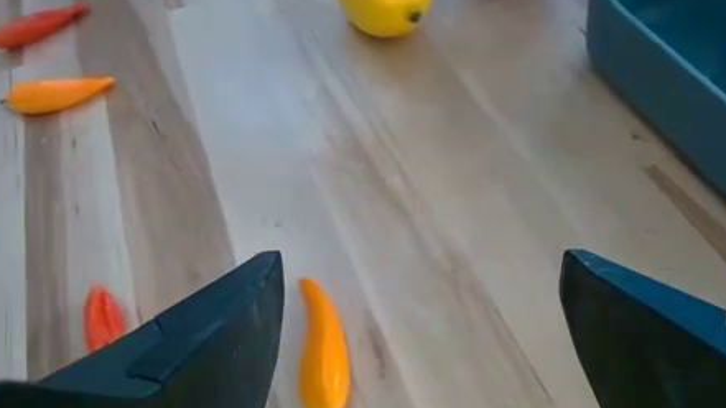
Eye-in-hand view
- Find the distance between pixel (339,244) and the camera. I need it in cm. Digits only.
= 22.9
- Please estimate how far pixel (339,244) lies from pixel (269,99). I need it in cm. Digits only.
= 9.8
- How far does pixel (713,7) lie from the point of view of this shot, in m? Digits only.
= 0.280
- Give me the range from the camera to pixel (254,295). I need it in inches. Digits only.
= 3.3
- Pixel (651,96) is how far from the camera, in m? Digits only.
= 0.227
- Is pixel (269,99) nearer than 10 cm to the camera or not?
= No.
